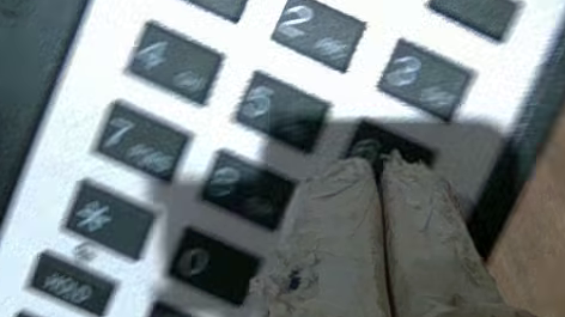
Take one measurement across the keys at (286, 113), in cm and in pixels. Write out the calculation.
Actual size ≈ 1.4 cm
Endpoints: (244, 95), (320, 129)
Apparent size = √((320 - 244)² + (129 - 95)²) = 83 px
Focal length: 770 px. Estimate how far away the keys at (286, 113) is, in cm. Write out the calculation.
Distance = focal length × actual size / apparent size = 770 × 1.4 / 83 = 13.0 cm
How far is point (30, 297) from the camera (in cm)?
14.2
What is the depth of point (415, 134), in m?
0.134
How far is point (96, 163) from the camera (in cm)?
13.7
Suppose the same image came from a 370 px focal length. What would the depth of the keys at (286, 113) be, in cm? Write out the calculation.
Distance = focal length × actual size / apparent size = 370 × 1.4 / 83 = 6.2 cm
